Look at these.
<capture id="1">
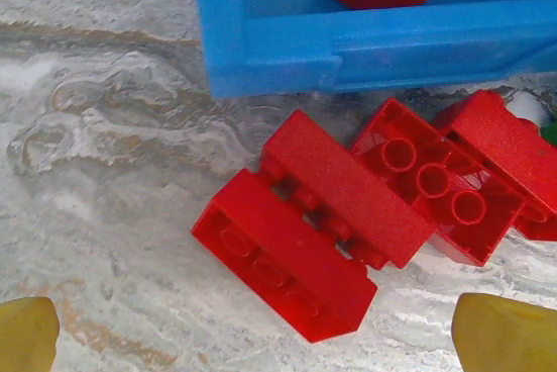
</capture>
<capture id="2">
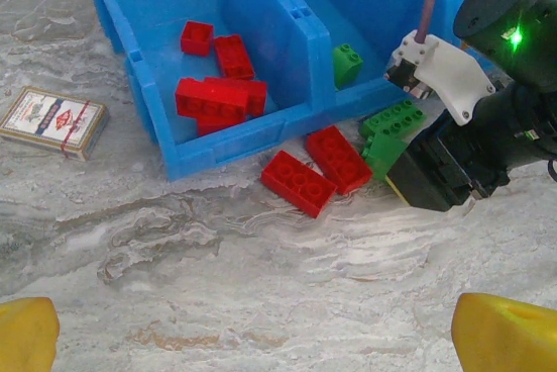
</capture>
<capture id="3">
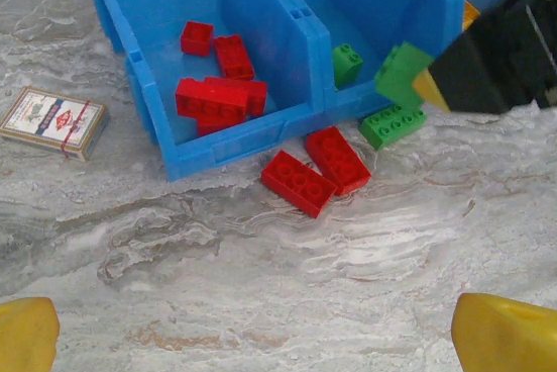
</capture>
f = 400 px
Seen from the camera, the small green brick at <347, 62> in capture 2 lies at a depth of 429mm.
